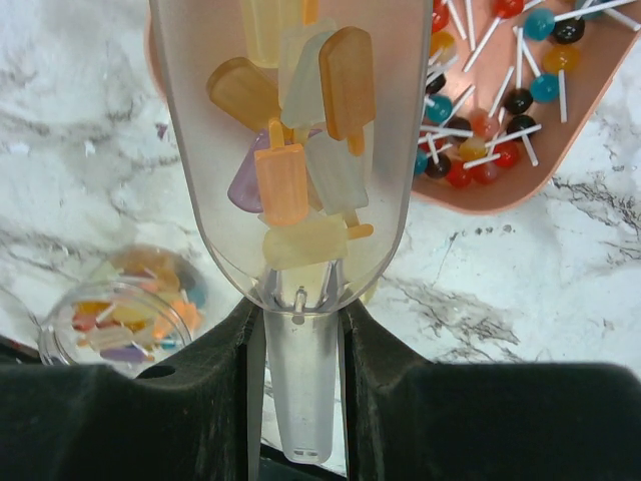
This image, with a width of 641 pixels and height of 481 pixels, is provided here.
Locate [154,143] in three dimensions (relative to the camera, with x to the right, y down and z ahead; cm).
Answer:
(-10.0, -5.9, 23.2)

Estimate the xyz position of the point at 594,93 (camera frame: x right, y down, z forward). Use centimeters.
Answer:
(12.7, -7.0, 18.2)

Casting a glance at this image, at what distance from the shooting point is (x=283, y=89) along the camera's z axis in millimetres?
98

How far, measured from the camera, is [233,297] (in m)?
0.281

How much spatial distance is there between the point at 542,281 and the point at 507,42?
0.534ft

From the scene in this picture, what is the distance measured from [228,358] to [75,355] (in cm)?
22.9

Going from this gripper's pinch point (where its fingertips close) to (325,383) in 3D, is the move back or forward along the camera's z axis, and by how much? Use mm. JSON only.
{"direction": "back", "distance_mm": 19}

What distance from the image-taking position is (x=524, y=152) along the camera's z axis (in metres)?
0.217

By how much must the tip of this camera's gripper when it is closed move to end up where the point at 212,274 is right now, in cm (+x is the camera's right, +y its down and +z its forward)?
(-7.1, 0.2, 12.3)

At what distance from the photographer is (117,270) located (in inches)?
9.57

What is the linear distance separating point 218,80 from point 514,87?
17.8 centimetres

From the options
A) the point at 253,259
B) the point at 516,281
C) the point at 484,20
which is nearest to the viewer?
the point at 253,259

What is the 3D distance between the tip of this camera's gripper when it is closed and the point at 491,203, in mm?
120

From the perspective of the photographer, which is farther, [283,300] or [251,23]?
[283,300]

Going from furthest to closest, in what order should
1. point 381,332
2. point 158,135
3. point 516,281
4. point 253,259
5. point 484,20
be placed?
point 516,281, point 158,135, point 484,20, point 253,259, point 381,332

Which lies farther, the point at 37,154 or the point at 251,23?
the point at 37,154

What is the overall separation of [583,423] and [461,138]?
8.10 inches

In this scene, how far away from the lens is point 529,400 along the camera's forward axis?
0.031 meters

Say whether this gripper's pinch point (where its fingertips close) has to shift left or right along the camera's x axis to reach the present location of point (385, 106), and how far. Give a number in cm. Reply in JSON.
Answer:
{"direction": "right", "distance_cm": 2.2}

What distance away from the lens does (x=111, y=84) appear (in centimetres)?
21.7

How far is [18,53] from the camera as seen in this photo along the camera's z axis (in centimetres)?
21.0

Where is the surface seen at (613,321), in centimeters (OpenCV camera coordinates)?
(21.9, 5.9, 29.3)

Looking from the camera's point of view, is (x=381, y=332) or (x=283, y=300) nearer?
(x=381, y=332)

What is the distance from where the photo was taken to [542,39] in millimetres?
193

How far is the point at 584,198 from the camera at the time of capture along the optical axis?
249mm

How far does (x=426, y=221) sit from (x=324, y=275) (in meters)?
0.148

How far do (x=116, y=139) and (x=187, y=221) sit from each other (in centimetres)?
6.3
